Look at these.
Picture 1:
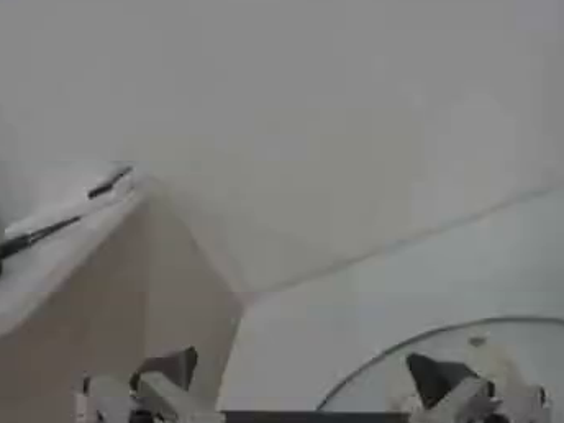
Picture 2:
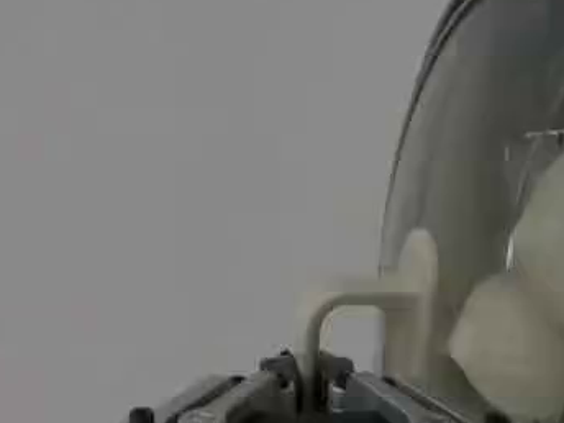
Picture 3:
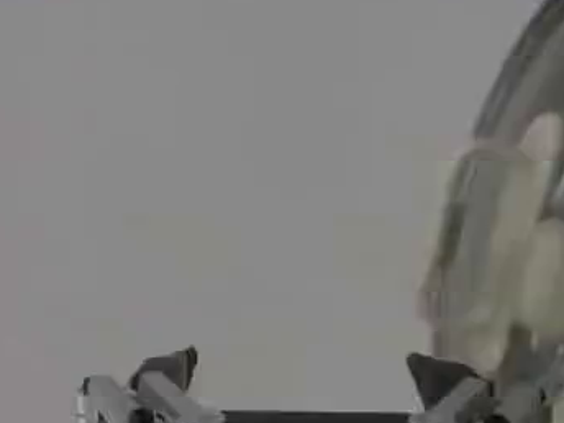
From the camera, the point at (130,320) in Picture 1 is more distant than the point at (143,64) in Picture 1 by 5 in.
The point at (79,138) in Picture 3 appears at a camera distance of 22 in.
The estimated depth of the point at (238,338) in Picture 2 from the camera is 20 in.
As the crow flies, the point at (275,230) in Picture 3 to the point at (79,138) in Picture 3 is 9 in.
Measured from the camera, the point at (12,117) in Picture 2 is 19 in away.
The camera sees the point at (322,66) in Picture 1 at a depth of 25 in.
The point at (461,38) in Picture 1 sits 24 in from the camera.
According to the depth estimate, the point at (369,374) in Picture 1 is 19 in from the camera.
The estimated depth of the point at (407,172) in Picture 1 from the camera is 26 in.
